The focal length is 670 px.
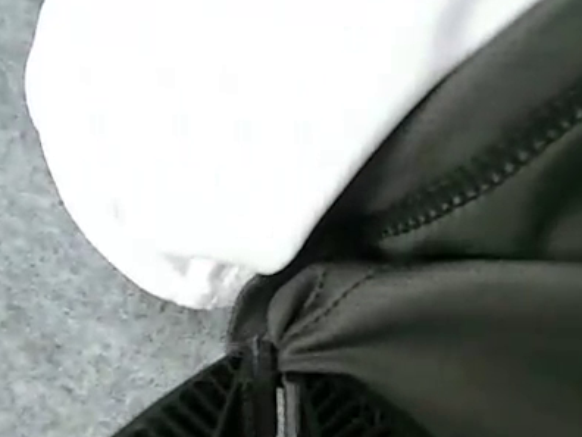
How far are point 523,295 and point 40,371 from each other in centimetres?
11.9

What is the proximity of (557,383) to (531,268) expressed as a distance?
0.083 feet

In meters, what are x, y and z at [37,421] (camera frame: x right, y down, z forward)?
(-0.066, 0.053, 0.173)

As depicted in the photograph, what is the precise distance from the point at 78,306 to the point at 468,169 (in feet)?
0.324

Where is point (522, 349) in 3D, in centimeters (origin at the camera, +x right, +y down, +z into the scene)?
(4.7, 2.7, 13.5)

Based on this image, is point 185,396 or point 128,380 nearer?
point 185,396

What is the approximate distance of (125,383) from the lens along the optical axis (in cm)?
16.7

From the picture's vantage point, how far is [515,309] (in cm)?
13.3

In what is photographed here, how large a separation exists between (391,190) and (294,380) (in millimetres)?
42

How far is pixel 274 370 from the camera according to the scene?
12.5 centimetres

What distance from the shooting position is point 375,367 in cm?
13.6

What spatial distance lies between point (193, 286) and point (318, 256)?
2.7 centimetres

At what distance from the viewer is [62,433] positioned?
17.3 cm

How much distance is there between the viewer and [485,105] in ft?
0.412

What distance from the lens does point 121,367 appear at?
0.167m

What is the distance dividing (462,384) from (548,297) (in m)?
0.025

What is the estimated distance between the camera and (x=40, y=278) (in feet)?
0.544

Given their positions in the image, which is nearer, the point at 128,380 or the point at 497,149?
the point at 497,149

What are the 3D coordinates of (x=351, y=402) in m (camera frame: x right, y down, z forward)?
(0.010, 0.031, 0.110)

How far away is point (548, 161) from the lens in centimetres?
12.7
